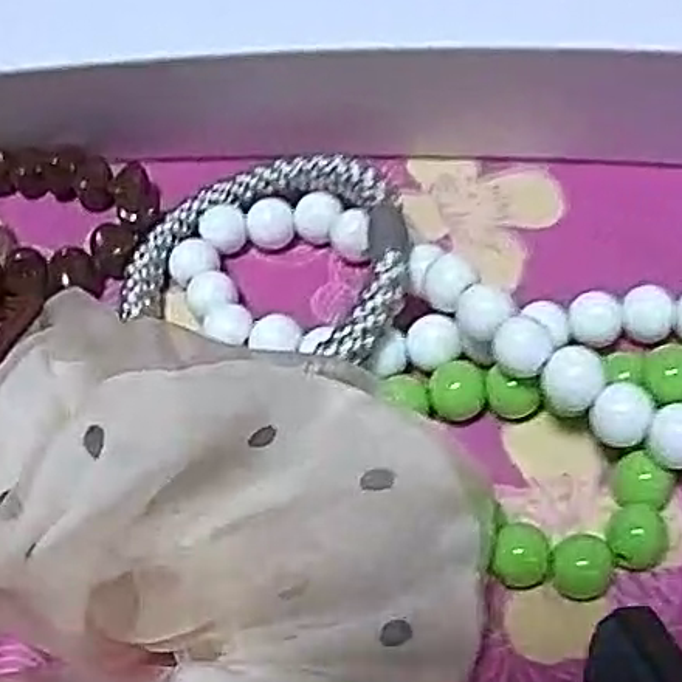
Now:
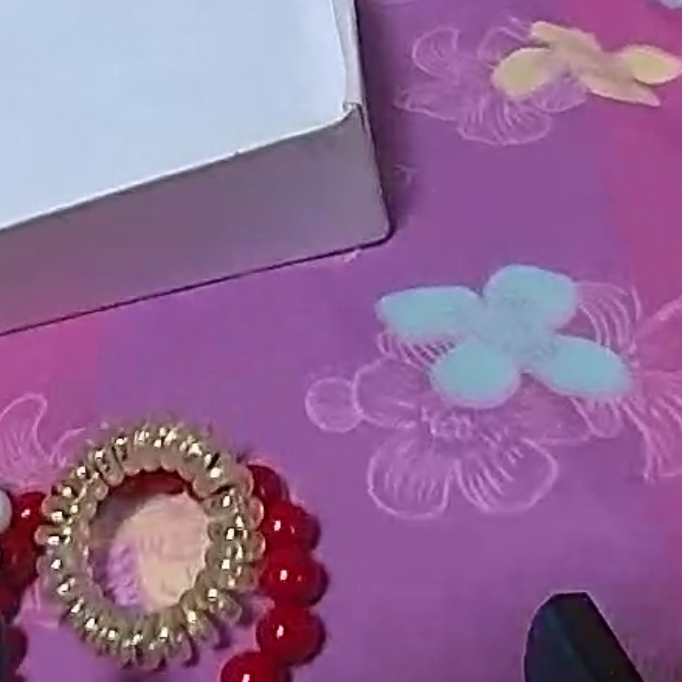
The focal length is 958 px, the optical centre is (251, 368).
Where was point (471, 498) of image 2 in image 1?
out of view
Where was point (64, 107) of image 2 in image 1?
out of view
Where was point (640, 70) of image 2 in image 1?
out of view
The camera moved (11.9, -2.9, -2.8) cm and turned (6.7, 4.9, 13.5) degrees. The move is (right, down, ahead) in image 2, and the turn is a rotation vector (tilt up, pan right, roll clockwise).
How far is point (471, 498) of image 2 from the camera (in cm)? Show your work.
Same point in image 1: out of view, so can't triangulate
Estimated depth: about 15.2 cm
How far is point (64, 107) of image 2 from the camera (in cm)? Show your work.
Same point in image 1: out of view, so can't triangulate
Estimated depth: about 25.8 cm
